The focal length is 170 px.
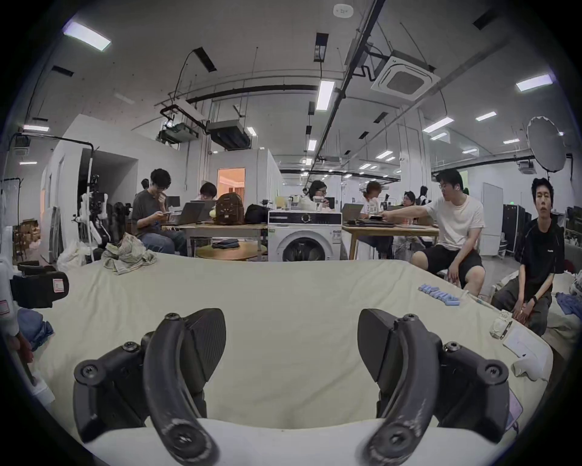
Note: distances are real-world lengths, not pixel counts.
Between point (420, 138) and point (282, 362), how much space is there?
7.637 meters

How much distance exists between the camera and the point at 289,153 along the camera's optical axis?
23.745ft

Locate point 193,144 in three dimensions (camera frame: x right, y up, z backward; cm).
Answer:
(-355.0, 322.0, -511.2)

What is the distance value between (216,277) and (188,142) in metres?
6.578

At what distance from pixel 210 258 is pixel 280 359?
1374 millimetres

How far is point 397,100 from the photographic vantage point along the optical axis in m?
4.206

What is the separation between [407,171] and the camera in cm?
518.8

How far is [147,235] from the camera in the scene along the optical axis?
4.279 ft

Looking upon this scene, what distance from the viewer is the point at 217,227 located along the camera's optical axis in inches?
50.87

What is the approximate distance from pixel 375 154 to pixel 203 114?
734.6 centimetres

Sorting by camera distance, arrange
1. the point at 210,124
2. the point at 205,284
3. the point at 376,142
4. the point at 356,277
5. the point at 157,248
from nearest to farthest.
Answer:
the point at 205,284
the point at 356,277
the point at 157,248
the point at 210,124
the point at 376,142

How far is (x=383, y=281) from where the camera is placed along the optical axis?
0.655m

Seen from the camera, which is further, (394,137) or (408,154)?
(394,137)

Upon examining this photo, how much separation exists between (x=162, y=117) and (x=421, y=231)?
6.932 metres

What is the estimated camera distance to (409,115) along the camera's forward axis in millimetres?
4582

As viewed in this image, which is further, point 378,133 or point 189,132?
point 378,133

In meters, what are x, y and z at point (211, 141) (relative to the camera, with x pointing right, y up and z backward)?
(-3.090, 3.565, -5.676)

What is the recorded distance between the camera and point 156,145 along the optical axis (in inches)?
151.05

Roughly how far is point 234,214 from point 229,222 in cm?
7.4

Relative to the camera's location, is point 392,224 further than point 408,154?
No

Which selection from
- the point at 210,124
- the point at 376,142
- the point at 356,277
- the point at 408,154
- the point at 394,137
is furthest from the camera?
the point at 376,142

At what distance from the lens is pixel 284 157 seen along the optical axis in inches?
291.99

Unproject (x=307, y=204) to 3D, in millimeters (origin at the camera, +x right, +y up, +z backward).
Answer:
(185, 318, -1854)
